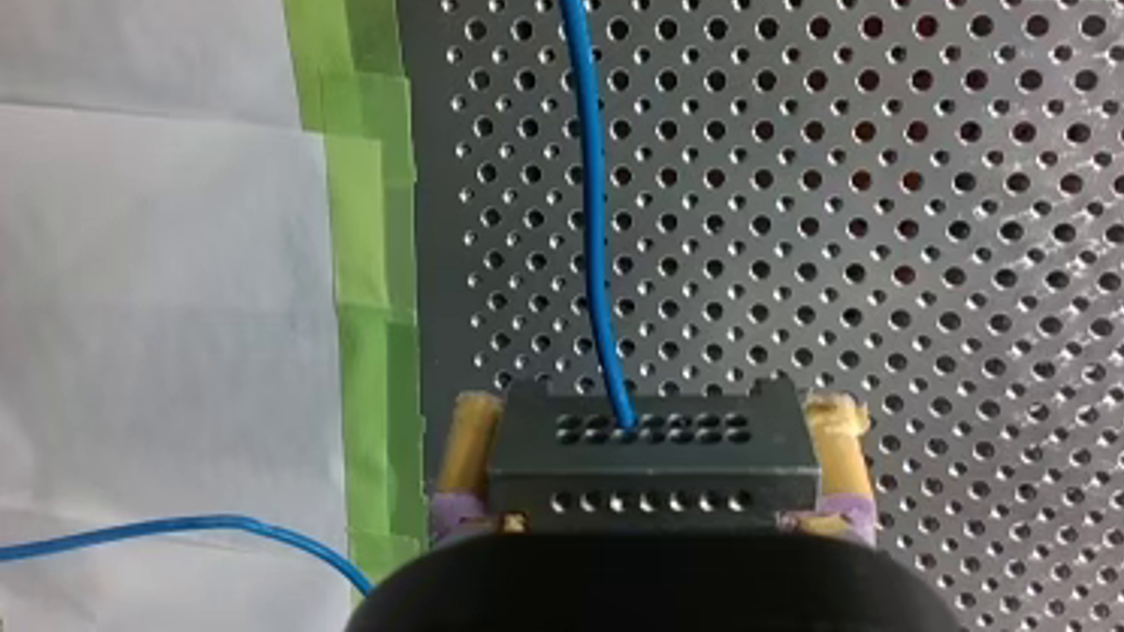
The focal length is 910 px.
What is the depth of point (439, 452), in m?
0.453
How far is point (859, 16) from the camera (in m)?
0.352
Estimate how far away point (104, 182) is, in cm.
44.0
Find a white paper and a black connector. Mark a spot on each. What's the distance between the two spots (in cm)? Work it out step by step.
White paper: pixel (155, 210), depth ≈ 44.0 cm
Black connector: pixel (657, 458), depth ≈ 11.3 cm
Difference across the image ≈ 24.5 cm
Depth difference = 44.0 − 11.3 = 32.7 cm
Straight-line distance = √(difference across the image² + depth difference²) = √(24.5² + 32.7²) = 40.9 cm
